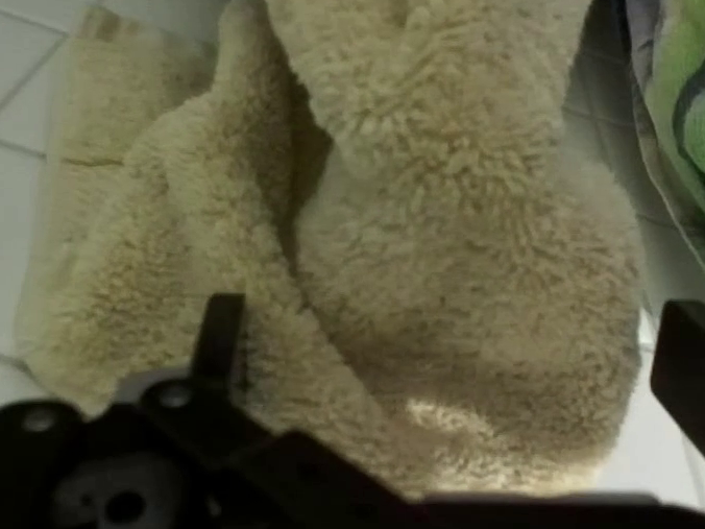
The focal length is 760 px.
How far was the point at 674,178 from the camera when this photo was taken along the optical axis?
27.6 cm

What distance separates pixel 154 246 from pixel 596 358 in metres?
0.097

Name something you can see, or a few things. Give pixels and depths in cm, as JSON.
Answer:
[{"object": "tan towel", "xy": [468, 278], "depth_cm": 14.7}]

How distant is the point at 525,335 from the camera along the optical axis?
0.153m

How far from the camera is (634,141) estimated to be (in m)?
0.349

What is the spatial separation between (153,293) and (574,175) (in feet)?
0.301

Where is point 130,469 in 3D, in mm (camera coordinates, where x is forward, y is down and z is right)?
(109, 29, -32)

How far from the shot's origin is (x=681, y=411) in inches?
6.08

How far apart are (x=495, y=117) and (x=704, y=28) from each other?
0.555ft

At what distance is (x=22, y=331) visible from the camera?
17.4 cm

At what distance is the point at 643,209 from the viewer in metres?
0.312

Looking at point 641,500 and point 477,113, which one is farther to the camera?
point 477,113

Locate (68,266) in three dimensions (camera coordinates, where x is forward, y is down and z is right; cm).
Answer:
(18.2, 0.0, -6.9)

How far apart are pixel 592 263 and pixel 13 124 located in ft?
0.585

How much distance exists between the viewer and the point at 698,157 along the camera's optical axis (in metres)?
0.248

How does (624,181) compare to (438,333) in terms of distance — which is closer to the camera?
(438,333)

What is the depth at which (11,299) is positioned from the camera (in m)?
0.186

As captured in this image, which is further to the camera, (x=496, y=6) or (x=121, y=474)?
(x=496, y=6)
